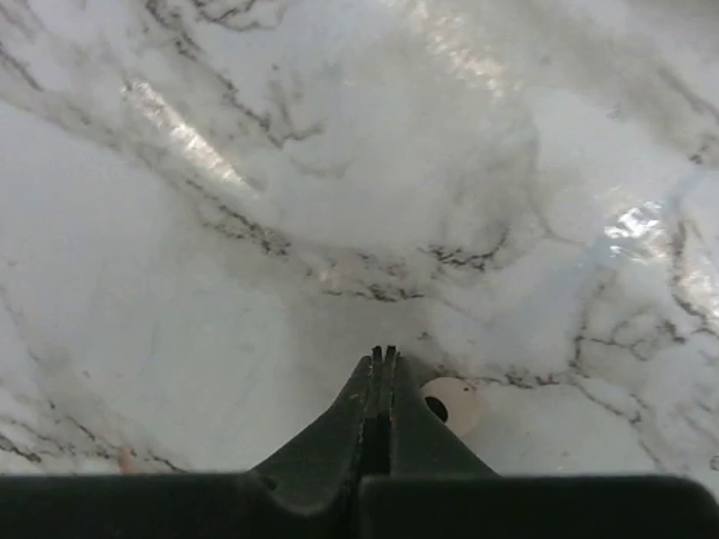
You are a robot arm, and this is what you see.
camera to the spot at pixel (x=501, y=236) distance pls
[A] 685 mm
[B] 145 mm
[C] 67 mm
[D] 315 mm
[B] 145 mm

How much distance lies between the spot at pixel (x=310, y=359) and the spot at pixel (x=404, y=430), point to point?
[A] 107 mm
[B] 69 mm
[B] 69 mm

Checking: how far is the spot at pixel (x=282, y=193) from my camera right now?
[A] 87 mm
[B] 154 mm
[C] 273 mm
[B] 154 mm

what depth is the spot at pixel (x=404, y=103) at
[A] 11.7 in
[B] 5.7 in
[B] 5.7 in

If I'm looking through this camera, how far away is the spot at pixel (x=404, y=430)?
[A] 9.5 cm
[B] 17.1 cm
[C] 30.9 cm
[A] 9.5 cm

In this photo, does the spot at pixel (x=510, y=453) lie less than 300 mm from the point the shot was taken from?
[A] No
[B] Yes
[B] Yes

